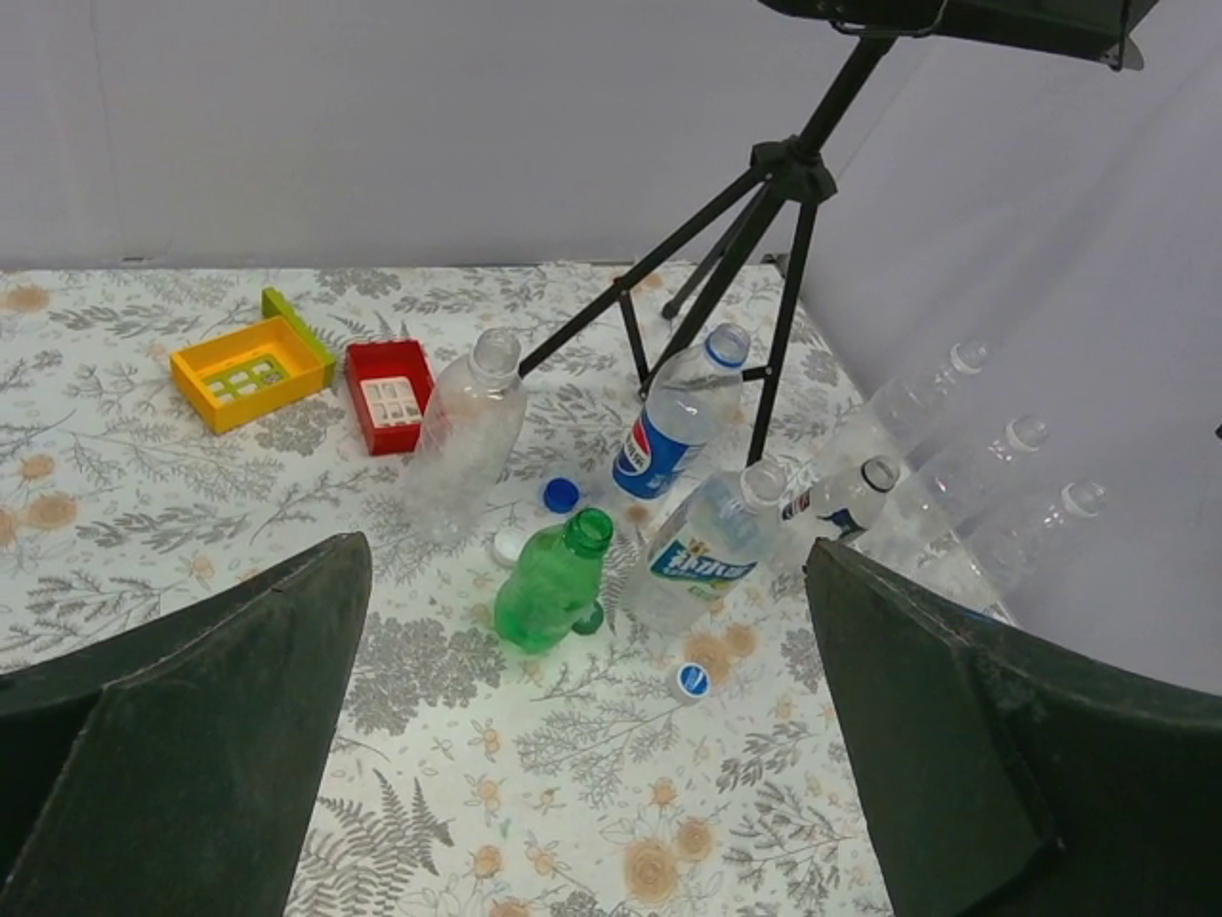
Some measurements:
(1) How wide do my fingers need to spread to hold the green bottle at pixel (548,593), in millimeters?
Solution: Close to 59 mm.
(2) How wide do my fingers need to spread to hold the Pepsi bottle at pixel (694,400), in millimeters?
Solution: Close to 60 mm.
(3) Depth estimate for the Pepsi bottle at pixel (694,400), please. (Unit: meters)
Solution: Maybe 0.532 m.
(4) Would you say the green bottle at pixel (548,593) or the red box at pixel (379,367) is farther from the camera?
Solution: The more distant is the red box.
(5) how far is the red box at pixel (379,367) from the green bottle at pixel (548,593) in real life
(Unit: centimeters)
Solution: roughly 29.6 cm
